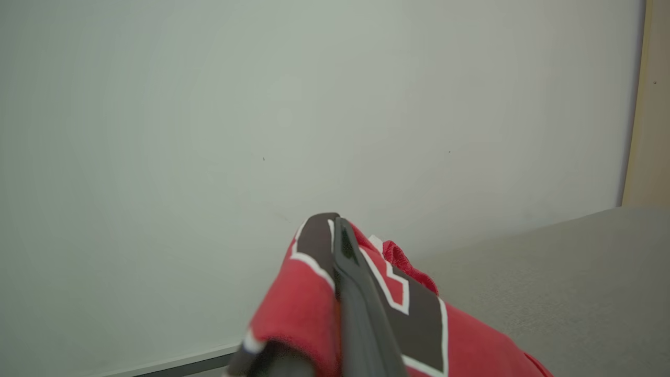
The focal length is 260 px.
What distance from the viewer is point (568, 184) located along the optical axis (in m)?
0.887

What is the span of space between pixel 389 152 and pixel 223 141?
1.454 feet

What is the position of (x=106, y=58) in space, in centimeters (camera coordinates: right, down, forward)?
(-50.3, -33.4, 54.1)

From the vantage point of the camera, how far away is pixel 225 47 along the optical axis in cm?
58.6

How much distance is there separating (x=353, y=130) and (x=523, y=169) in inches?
23.75

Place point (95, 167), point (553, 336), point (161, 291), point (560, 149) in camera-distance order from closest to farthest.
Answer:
point (553, 336) < point (95, 167) < point (161, 291) < point (560, 149)

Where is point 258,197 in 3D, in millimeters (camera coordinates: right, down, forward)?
(-199, -32, 682)

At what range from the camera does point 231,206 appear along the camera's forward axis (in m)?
0.673

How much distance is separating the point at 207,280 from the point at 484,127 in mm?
931

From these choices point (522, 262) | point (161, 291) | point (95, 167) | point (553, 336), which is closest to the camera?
point (553, 336)

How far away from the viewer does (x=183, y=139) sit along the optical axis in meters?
0.615

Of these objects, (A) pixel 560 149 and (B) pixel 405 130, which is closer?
(B) pixel 405 130

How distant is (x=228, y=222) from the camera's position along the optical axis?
26.82 inches

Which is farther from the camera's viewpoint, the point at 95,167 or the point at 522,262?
the point at 95,167

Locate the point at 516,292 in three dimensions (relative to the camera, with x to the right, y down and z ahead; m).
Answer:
(0.286, 0.131, 0.386)

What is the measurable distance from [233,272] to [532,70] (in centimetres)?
107.2

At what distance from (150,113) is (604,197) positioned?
1.551 meters

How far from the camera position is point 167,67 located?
571mm

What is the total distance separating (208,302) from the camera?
0.720m

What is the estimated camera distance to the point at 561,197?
35.25 inches

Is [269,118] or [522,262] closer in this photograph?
[522,262]

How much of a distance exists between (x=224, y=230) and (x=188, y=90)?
1.156 feet

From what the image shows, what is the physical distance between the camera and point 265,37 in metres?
0.598
